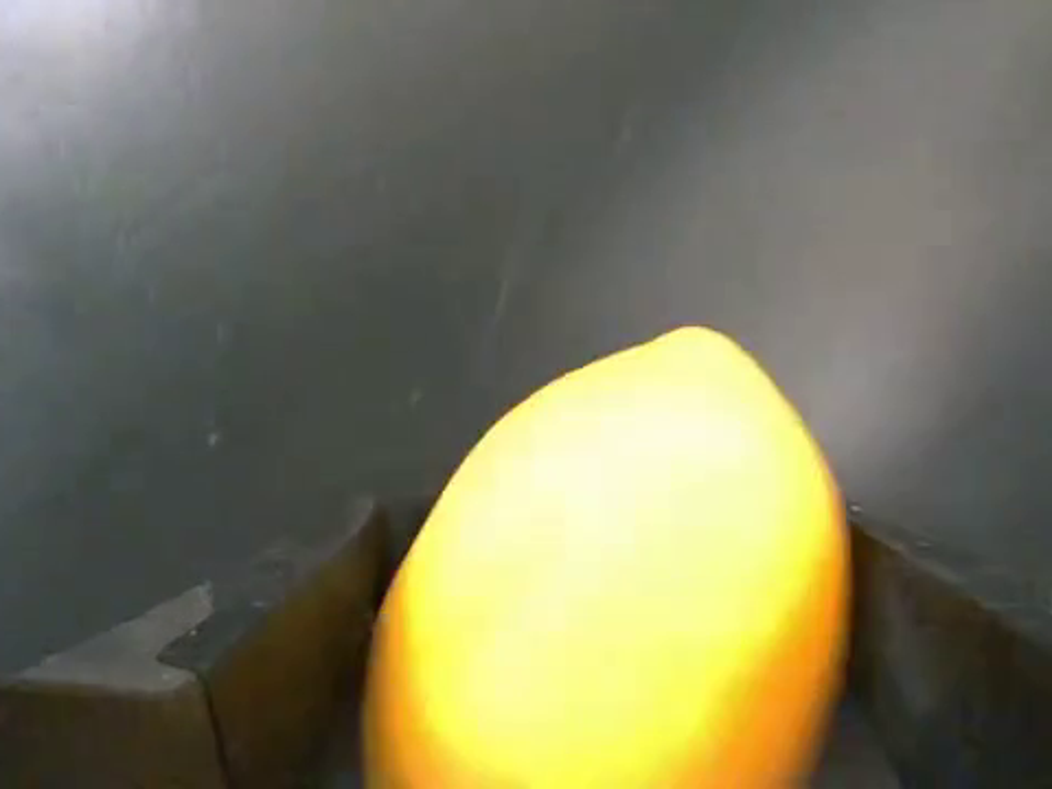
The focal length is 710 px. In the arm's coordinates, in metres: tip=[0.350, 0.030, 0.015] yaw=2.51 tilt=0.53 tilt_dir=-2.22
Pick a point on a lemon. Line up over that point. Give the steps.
Lemon: at (619, 581)
Spot straight below the gripper: (602, 525)
Gap right in the picture ≈ 0.000 m
Gap up in the picture ≈ -0.006 m
Picture right, in the arm's axes = (cos(yaw), sin(yaw)) = (cos(2.51), sin(2.51)) = (-0.807, 0.590)
Picture up, in the arm's axes = (-sin(yaw), cos(yaw)) = (-0.590, -0.807)
Move = gap right * picture right + gap up * picture up = 0.000 * (-0.807, 0.590) + (-0.006) * (-0.590, -0.807) = (0.004, 0.005) m
Goal = tip + move = (0.350, 0.030) + (0.004, 0.005) = (0.354, 0.035) m
Length of the move = sqrt(0.004^2 + 0.005^2) = 0.006 m
Lined up to begin with (within 0.02 m)? 0.006 < 0.02, so yes
